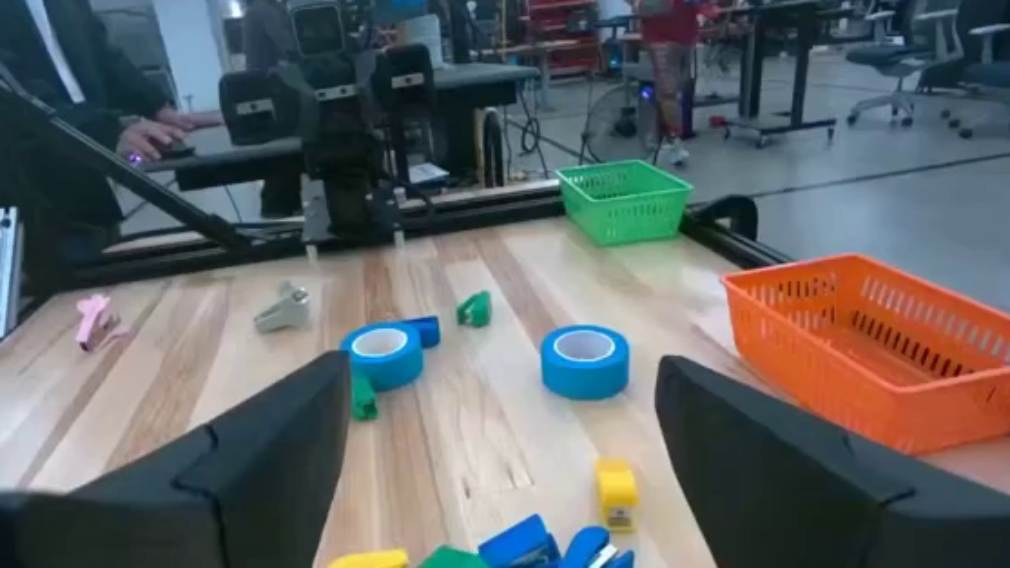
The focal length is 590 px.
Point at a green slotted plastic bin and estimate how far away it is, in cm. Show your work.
Position in the image: (624, 200)
Opposite edges: (567, 209), (687, 195)
Span in pixels = √((687 - 567)² + (209 - 195)²) = 121 px
True span ≈ 13.8 cm
Depth = focal length · true span / span in pixels = 590 · 13.8 / 121 = 67.3 cm
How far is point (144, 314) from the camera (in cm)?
60.5
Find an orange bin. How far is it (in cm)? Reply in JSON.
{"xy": [894, 356], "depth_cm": 39.4}
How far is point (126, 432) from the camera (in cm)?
41.4
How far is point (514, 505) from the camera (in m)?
0.316
